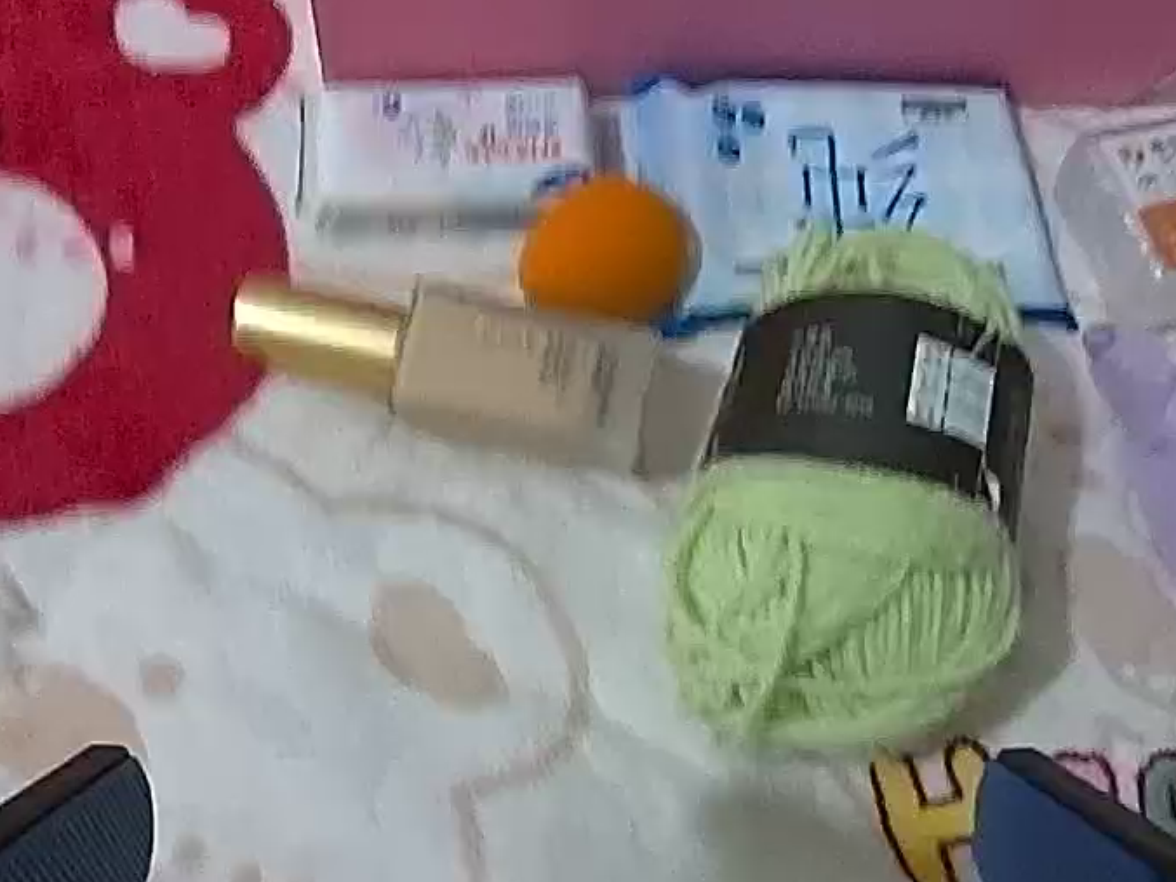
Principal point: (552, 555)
Express the location of the orange sponge relative to the camera as a 3D vector in centimetres, with the axes being x right, y down, z forward. [1.4, -5.7, 32.5]
xyz of the blue tissue pack relative to the camera, in centimetres, axes x right, y down, z forward. [8.9, -8.4, 36.3]
Estimate the offset from the camera to the gold-capped foundation bottle in centimetres, expressed along x right, y down, z forward. [-1.5, -2.4, 31.4]
Estimate where the small white packet is relative to the camera in 3D, returning x, y, z in centimetres with axes x right, y down, z forward. [-2.7, -8.8, 35.3]
